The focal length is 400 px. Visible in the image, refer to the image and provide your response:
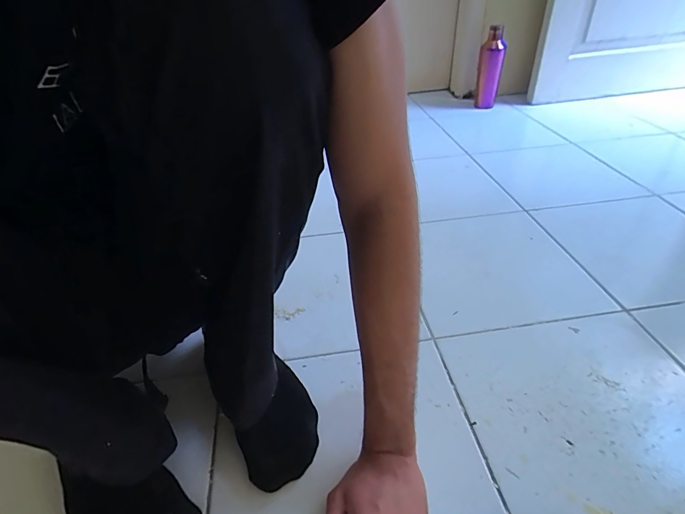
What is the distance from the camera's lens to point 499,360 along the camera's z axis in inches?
21.54

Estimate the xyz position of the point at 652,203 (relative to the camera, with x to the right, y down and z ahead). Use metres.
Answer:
(0.702, -0.122, 0.915)

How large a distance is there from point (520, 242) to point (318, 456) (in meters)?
0.61

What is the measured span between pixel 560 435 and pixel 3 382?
545mm

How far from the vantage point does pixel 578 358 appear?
1.782ft

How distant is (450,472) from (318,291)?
33.4 cm

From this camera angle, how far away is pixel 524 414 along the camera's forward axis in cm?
47.6

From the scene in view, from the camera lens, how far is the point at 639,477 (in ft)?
1.38

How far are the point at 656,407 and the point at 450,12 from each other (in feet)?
4.65

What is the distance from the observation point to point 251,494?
423 mm

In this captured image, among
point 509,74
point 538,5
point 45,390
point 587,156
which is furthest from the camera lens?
point 509,74

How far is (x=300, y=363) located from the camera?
56.5 centimetres

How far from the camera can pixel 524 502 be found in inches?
16.00

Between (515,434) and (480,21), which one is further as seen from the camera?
(480,21)

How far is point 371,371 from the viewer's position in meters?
0.39

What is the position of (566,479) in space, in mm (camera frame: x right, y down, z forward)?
(235, 234, 424)

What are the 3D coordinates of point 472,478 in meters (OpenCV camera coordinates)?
(0.139, 0.236, 0.432)

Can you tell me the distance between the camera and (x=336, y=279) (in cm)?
68.7

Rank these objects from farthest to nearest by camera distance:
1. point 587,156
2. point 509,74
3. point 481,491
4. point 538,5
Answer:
point 509,74 → point 538,5 → point 587,156 → point 481,491

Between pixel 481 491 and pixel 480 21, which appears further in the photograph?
pixel 480 21

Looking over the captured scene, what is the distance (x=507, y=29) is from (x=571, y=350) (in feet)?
3.75

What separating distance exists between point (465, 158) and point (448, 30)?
66.1 cm

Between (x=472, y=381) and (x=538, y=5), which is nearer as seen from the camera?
(x=472, y=381)
